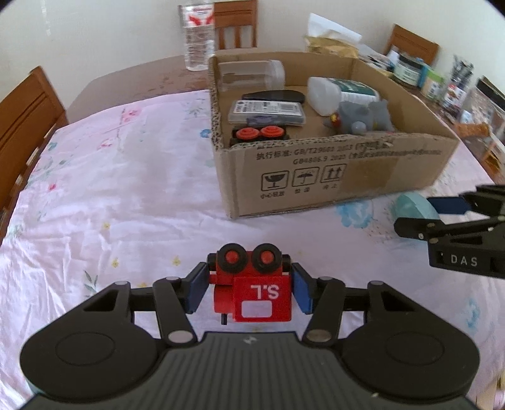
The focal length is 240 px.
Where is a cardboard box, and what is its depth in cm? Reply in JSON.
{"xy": [318, 168], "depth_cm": 16.5}
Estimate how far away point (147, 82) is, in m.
0.40
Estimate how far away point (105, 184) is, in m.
0.22
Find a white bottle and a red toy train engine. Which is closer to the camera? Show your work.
White bottle: pixel (199, 30), depth ≈ 34.7 cm
Red toy train engine: pixel (253, 282), depth ≈ 12.8 cm
Depths: 12.8 < 34.7
Answer: red toy train engine
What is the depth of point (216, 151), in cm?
13.9
